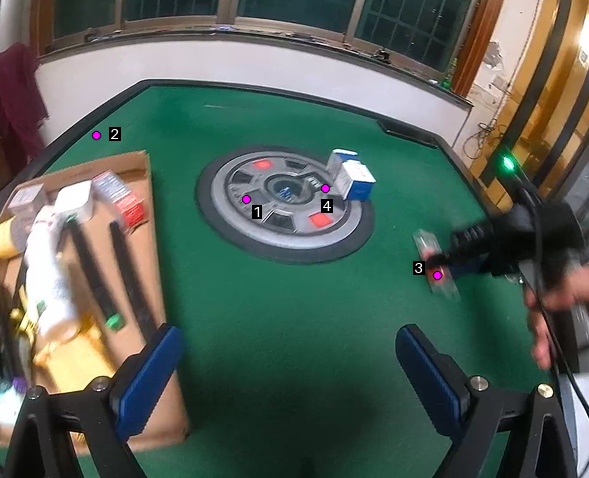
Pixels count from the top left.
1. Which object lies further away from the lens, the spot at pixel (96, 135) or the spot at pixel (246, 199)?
spot at pixel (96, 135)
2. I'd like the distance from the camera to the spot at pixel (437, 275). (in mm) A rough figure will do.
279
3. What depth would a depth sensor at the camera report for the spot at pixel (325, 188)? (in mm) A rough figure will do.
359
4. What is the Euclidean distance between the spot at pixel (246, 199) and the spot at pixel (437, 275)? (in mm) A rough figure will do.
241
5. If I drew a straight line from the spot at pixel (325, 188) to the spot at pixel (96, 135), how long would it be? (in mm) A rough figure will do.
414
